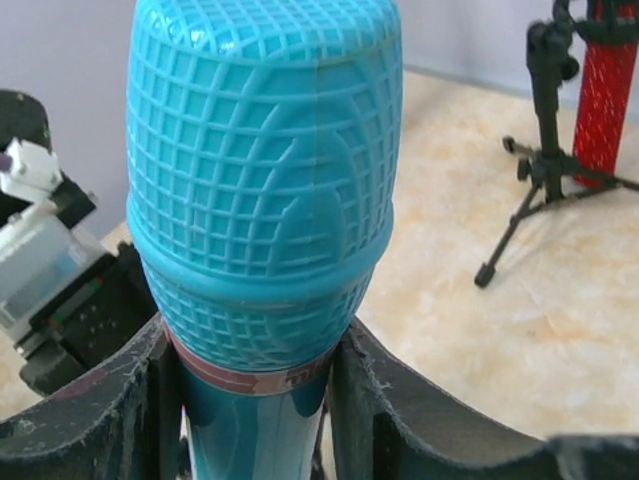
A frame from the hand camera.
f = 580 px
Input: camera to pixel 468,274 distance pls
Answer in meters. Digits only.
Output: 0.55
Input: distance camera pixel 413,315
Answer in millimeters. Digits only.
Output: 544
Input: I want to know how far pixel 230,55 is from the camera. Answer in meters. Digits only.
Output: 0.06
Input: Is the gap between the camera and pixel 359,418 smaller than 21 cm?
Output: yes
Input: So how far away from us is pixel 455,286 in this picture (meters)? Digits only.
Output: 0.55
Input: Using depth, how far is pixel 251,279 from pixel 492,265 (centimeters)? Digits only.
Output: 48
